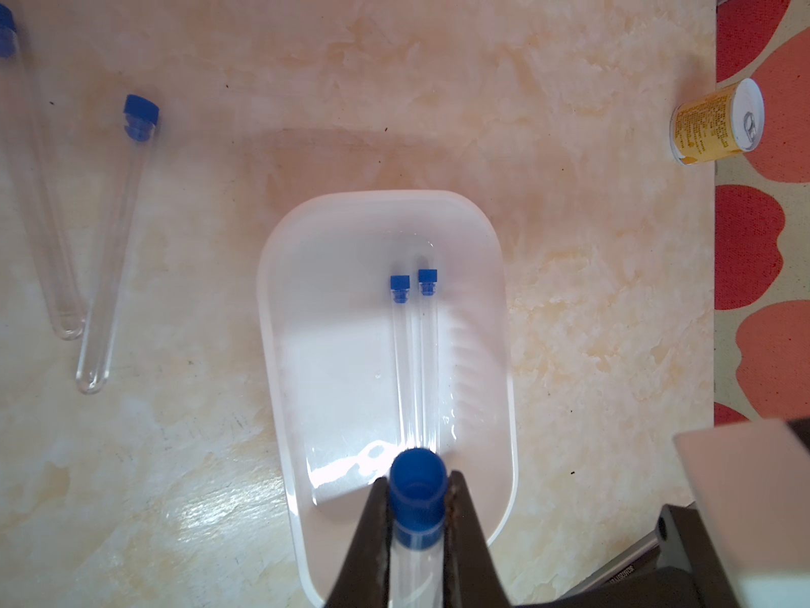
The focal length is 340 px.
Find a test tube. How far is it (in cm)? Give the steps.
Position in the image: (142, 112)
Endpoints: (86, 393), (142, 98)
Apparent span = sqrt((142 - 86)**2 + (393 - 98)**2) = 300 px
Actual span ~ 16.3 cm
Depth = focal length * actual span / apparent span = 340 * 16.3 / 300 = 18.5 cm
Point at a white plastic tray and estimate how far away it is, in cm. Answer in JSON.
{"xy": [348, 239], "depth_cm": 25.8}
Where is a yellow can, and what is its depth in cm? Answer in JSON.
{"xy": [715, 125], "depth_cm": 39.3}
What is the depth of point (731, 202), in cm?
53.8
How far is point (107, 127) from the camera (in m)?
0.197
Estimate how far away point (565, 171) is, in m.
0.357
